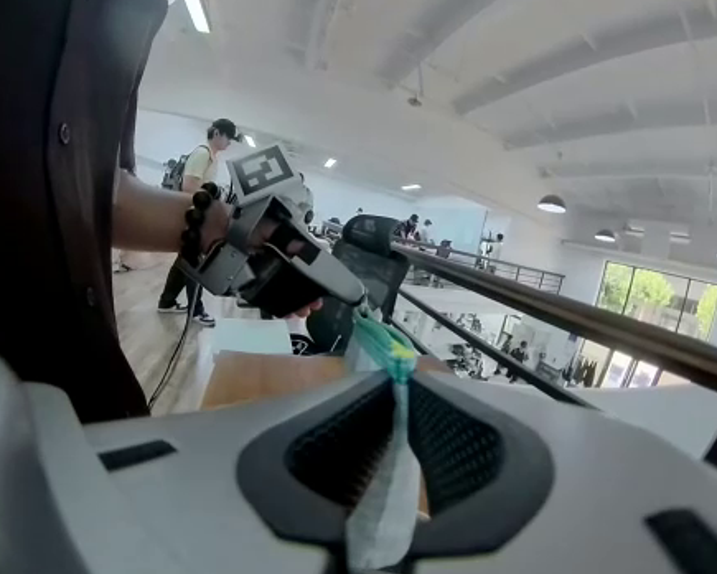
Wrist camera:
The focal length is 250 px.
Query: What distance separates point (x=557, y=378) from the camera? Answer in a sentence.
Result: From the lens, point (x=557, y=378) is about 631.9 centimeters away.
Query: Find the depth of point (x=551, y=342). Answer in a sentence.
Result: From the viewpoint of this photo, point (x=551, y=342) is 662.6 centimeters away.
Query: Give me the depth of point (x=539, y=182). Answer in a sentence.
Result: Along the camera's viewing axis, point (x=539, y=182) is 480.2 centimeters out.
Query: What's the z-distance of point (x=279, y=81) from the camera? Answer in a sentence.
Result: The estimated depth of point (x=279, y=81) from the camera is 321.1 centimeters.
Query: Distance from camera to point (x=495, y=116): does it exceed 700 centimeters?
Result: nope
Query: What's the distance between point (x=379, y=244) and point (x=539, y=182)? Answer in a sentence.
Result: Point (x=539, y=182) lies at a distance from point (x=379, y=244) of about 620.8 centimeters.
